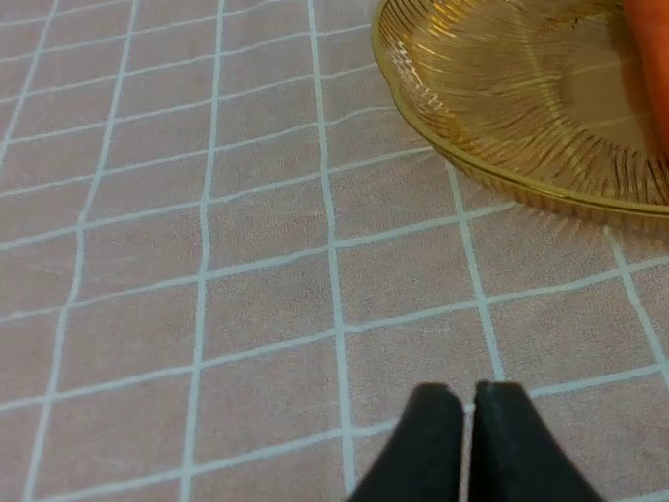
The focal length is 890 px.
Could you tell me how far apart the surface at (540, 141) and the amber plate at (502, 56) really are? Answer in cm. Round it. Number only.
6

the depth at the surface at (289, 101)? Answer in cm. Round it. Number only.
40

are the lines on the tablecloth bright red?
no, the lines on the cloth are a pale bluish white.

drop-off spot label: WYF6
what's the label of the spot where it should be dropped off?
the drop-off spot is labelled WYF6.

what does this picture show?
a see-through amber dish with something orange-red in it sits on a checked cloth, with dark gripper tips at the bottom of the view.

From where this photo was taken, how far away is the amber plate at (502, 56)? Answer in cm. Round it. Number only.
38

